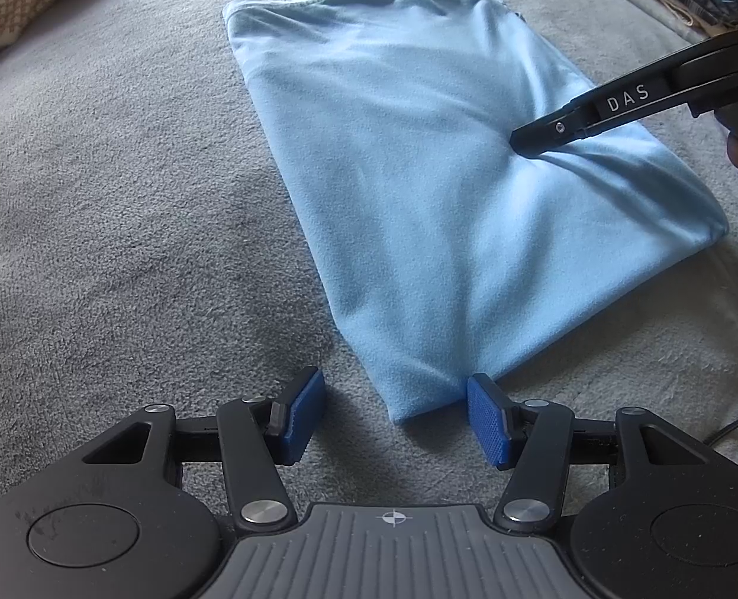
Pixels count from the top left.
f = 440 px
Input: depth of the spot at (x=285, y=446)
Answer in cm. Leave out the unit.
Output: 9.7
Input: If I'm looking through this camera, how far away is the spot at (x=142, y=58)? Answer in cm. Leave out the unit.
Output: 25.1
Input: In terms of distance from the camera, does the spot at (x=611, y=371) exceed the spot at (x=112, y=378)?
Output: Yes.
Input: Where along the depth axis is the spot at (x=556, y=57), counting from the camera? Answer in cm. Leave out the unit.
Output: 27.3
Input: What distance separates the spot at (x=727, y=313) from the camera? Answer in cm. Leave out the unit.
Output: 20.1
